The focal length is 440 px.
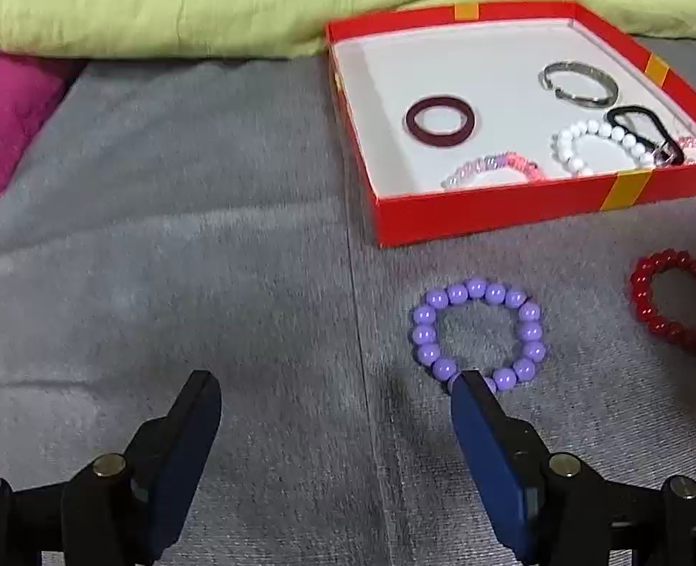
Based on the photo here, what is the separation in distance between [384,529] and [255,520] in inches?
1.88

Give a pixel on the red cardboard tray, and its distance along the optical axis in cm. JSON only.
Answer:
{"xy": [549, 200], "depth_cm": 20.0}

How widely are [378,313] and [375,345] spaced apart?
0.016 meters

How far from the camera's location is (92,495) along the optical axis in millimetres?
64

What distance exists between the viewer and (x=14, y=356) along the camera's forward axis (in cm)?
20.3

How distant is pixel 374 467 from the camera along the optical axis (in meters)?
0.154

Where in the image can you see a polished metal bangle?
[579, 83]

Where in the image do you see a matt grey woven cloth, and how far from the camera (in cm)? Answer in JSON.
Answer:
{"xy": [204, 218], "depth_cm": 25.0}

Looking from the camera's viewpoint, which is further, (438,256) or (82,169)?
(82,169)

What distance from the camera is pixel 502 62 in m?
0.314

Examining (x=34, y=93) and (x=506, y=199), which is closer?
(x=506, y=199)

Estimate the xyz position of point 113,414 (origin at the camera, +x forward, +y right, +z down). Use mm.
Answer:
(176, -108, 62)

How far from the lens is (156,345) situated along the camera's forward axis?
0.198m

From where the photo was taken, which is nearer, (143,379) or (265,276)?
(143,379)

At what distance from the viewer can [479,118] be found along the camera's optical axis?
268 mm

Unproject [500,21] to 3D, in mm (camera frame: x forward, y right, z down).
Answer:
(360, 153, -256)

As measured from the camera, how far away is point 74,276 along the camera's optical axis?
234mm

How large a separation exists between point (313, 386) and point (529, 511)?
120 millimetres

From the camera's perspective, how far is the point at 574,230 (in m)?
0.206

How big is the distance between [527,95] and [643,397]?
227 mm
